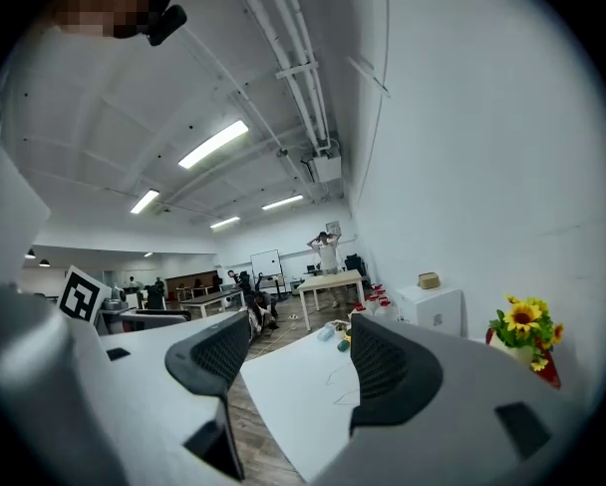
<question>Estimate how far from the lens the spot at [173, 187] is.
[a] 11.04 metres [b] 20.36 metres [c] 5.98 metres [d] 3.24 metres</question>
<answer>d</answer>
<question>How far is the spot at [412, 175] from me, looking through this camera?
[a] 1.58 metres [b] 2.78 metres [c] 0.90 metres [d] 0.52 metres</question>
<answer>c</answer>
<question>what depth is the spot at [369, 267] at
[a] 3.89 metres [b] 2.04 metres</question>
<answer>a</answer>
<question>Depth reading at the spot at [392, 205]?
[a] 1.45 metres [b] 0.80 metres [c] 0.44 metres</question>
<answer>a</answer>
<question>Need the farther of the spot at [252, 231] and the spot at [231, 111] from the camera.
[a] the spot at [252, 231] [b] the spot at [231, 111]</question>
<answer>a</answer>
